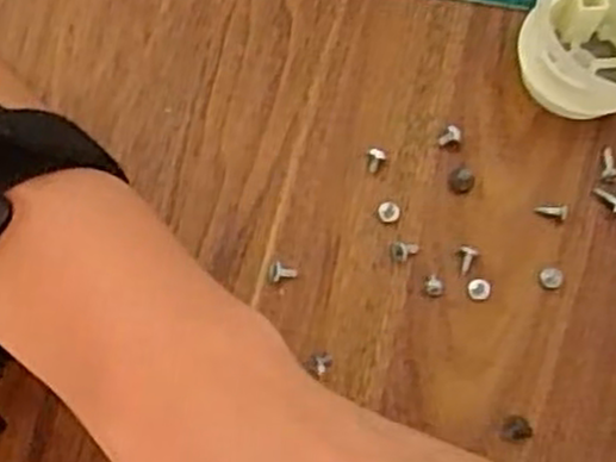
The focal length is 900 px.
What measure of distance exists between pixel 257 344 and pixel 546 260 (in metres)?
0.131

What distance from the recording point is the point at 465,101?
330 millimetres

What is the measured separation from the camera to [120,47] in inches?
13.00

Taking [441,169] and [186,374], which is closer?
[186,374]

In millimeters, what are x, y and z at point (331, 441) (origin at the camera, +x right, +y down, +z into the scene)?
(5, 48, 204)

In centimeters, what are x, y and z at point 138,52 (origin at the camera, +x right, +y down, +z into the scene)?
(-6.2, -6.5, 32.9)

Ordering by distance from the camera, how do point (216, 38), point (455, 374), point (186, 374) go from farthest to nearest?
point (216, 38), point (455, 374), point (186, 374)

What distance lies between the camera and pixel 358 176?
1.044 feet

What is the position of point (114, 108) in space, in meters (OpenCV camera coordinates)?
(-0.070, -0.044, 0.323)

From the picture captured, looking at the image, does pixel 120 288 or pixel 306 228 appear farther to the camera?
pixel 306 228

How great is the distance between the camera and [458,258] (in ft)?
1.010

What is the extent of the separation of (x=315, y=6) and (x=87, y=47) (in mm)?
86

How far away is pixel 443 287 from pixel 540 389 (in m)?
0.046

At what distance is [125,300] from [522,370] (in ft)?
0.475

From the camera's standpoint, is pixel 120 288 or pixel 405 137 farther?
pixel 405 137

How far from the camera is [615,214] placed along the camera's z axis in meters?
0.316

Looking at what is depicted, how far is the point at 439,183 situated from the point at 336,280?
5.0cm

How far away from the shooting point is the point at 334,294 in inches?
12.01

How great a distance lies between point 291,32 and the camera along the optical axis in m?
0.335

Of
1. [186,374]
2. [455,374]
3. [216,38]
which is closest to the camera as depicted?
[186,374]

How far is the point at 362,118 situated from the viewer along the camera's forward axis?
32.5 centimetres

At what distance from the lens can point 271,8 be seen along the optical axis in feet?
1.109

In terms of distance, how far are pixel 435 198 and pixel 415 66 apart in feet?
0.167
